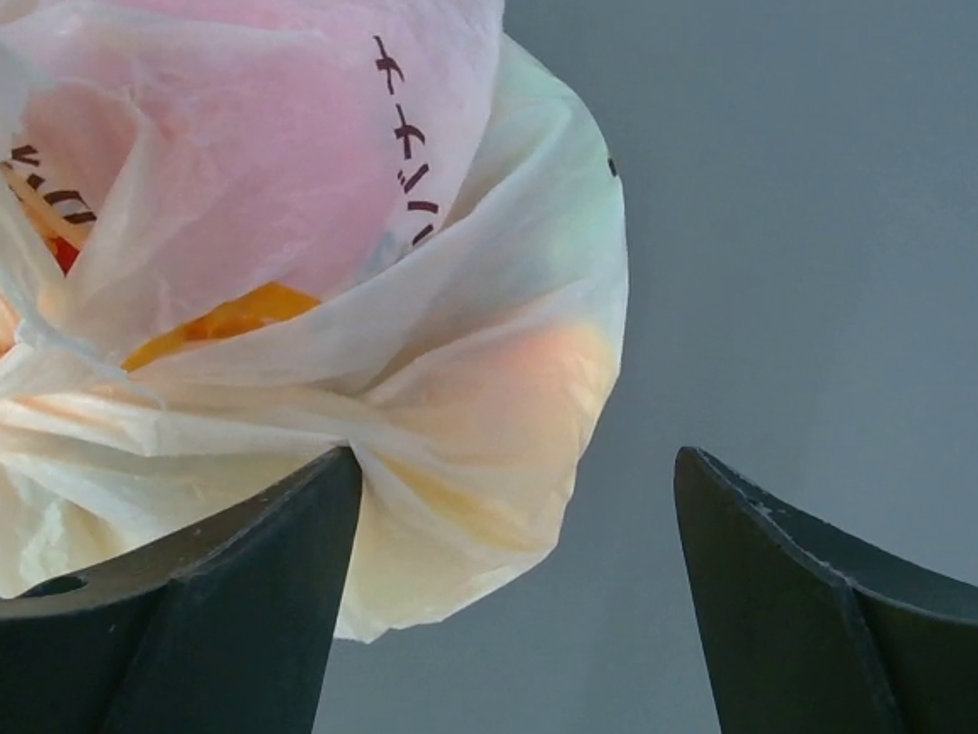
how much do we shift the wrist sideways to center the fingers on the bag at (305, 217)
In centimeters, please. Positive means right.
-4.7

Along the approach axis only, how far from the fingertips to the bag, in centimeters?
4.2

